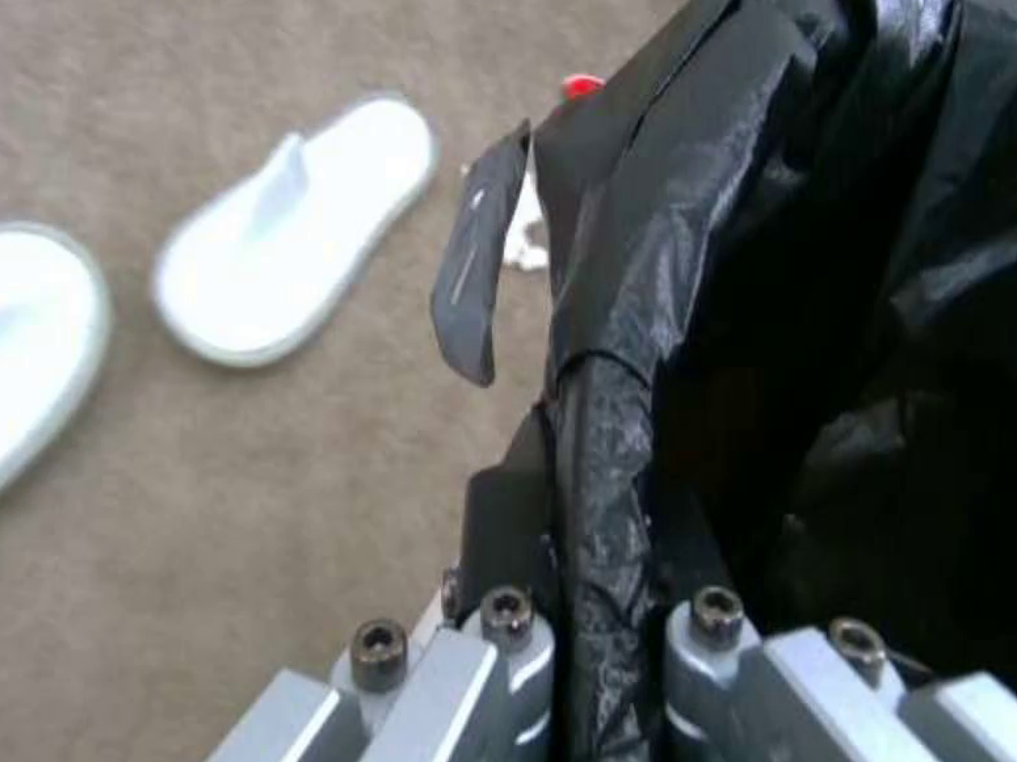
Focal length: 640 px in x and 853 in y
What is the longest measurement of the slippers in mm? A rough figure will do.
261 mm
